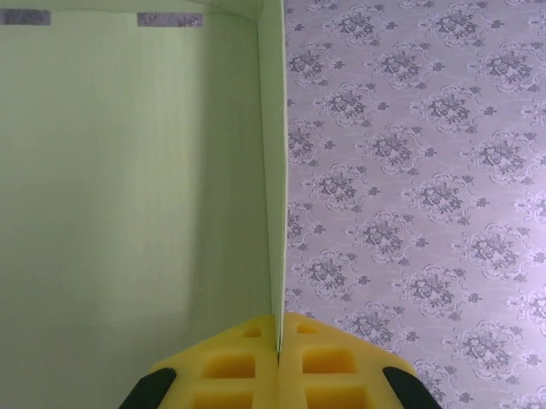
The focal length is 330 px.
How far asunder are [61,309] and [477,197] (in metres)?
0.440

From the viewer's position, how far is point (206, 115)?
0.455 feet

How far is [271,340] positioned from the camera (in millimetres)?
76

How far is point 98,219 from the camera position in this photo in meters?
0.134

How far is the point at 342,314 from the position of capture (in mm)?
430

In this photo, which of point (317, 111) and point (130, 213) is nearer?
point (130, 213)

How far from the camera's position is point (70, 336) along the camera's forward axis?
0.435 ft

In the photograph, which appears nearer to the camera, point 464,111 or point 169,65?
point 169,65

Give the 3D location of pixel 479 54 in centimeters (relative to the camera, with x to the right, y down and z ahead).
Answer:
(26.7, -19.6, 42.9)

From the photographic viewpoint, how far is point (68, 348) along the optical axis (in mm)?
133

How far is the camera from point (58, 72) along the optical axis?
13.1cm

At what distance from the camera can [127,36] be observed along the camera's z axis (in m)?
0.137

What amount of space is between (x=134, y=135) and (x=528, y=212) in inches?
17.67

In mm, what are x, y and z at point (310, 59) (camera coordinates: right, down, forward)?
(52, -210, 477)

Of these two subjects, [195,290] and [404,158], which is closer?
[195,290]

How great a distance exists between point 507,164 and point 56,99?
46.5cm

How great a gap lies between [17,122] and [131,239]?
0.205ft
